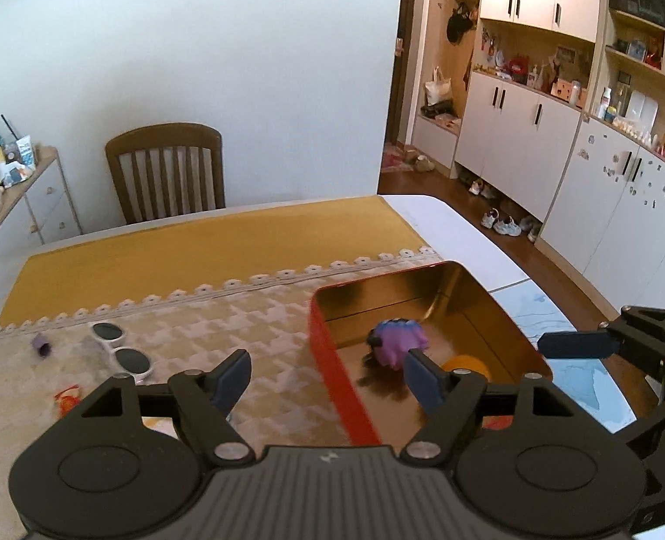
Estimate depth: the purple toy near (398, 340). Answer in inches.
approximately 10.7 in
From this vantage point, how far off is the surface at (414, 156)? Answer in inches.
approximately 105.3 in
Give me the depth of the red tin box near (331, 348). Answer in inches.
approximately 9.9 in
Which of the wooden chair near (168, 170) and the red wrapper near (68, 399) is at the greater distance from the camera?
the wooden chair
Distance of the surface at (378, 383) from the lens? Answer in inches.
approximately 11.9 in
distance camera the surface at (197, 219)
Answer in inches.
approximately 19.1 in
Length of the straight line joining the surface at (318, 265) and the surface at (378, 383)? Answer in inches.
approximately 7.0 in
